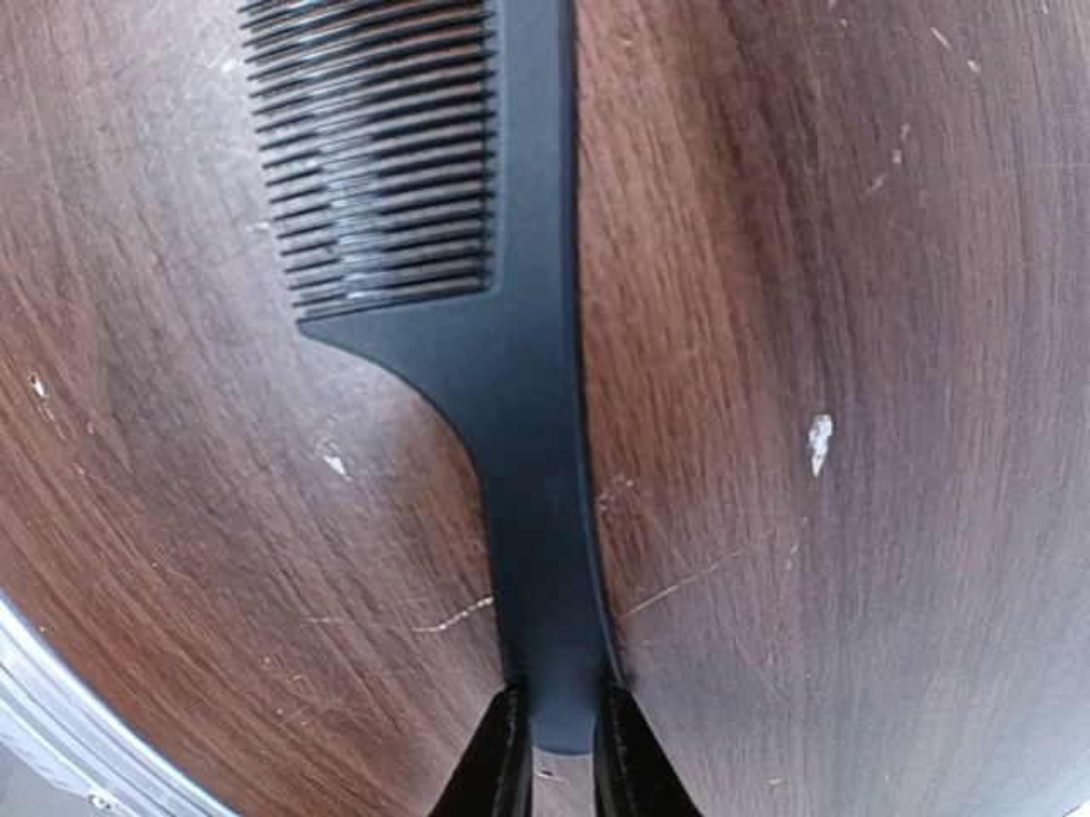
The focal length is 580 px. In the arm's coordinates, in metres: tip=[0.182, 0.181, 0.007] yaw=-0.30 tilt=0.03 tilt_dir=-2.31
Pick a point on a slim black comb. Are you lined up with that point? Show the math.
Slim black comb: pixel (418, 118)
Where the gripper would land: (562, 700)
Gap right in the picture ~ -0.014 m
Gap up in the picture ~ 0.092 m
Picture right, in the arm's axes = (cos(yaw), sin(yaw)) = (cos(-0.30), sin(-0.30)) = (0.955, -0.296)
Picture up, in the arm's axes = (-sin(yaw), cos(yaw)) = (0.296, 0.955)
Move = gap right * picture right + gap up * picture up = -0.014 * (0.955, -0.296) + 0.092 * (0.296, 0.955) = (0.014, 0.092) m
New position = tip + move = (0.182, 0.181) + (0.014, 0.092) = (0.196, 0.273) m
Distance to move = sqrt(0.014**2 + 0.092**2) = 0.093 m
Lined up (within 0.02 m)? 0.093 >= 0.02, so no
